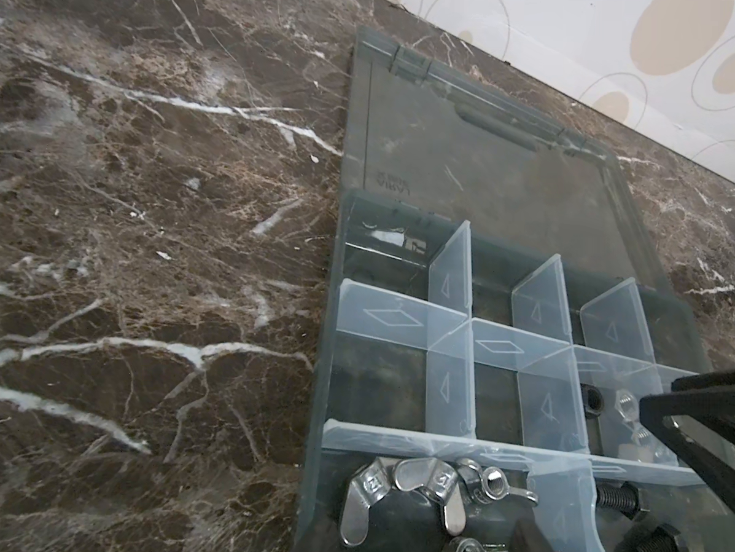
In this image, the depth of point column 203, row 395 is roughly 0.220 metres.
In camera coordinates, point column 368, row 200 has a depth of 0.255 metres.
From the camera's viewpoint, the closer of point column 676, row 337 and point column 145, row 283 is point column 145, row 283.
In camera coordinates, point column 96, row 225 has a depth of 0.245 metres.
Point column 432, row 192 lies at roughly 0.339 metres from the camera.
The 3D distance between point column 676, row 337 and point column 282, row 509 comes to 0.325 metres.
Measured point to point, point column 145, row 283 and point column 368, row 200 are 0.128 metres apart.
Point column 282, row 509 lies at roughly 0.206 metres from the camera.
